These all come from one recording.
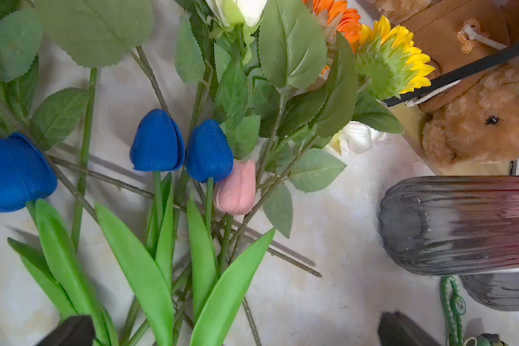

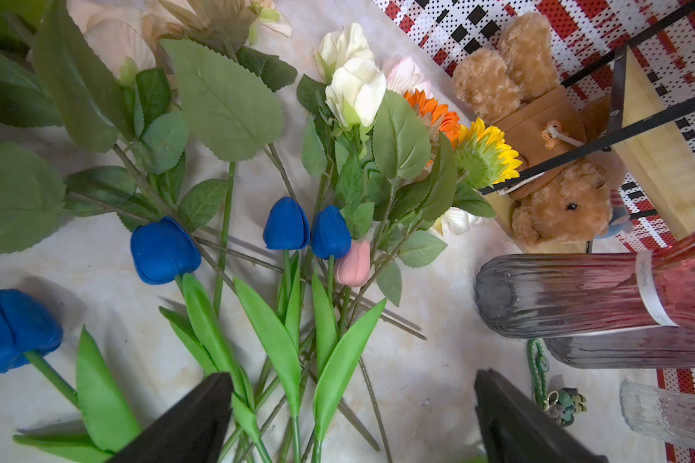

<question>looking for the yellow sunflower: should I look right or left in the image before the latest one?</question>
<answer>Right.</answer>
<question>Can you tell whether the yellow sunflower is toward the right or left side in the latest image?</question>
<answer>Right.</answer>
